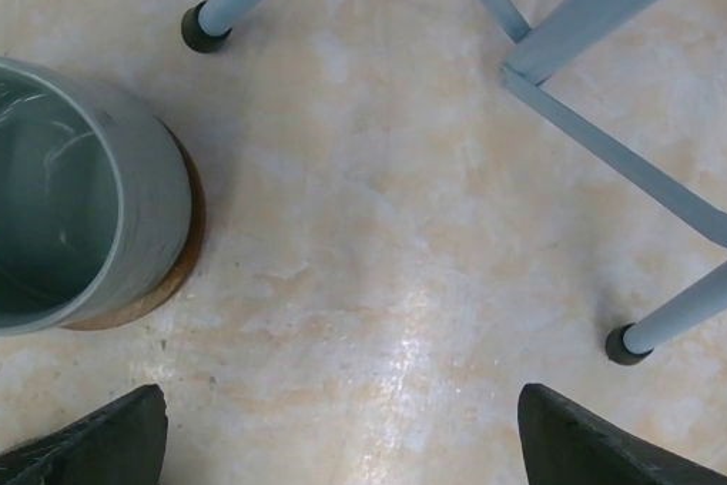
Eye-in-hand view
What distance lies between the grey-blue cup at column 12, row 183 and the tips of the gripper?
About 21 cm straight-line.
